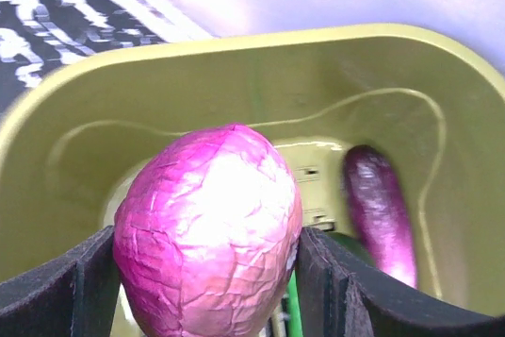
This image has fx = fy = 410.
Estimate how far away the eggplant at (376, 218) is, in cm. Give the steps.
True size ≈ 4.0 cm
Edge pixels: (354, 224), (407, 211)
Size in the image = √((407 − 354)² + (224 − 211)²) = 55 px
Depth = focal length × true size / size in the image = 410 × 4.0 / 55 = 29.8 cm
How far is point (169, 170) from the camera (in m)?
0.12
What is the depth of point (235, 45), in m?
0.20
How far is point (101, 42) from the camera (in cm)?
38.3
